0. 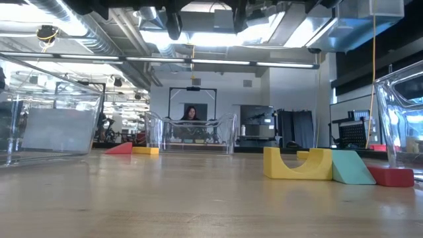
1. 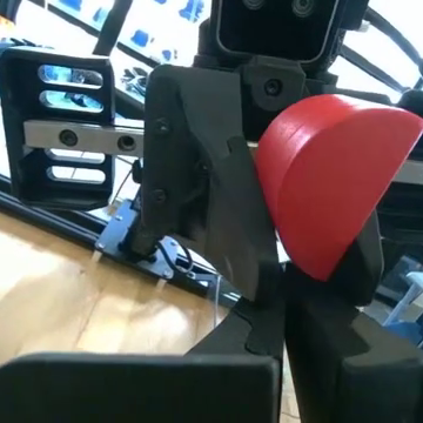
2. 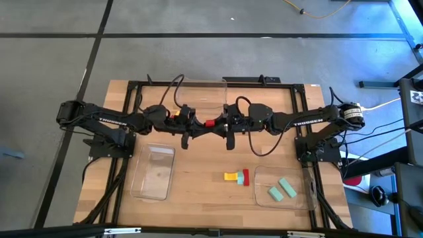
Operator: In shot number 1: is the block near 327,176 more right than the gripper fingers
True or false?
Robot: True.
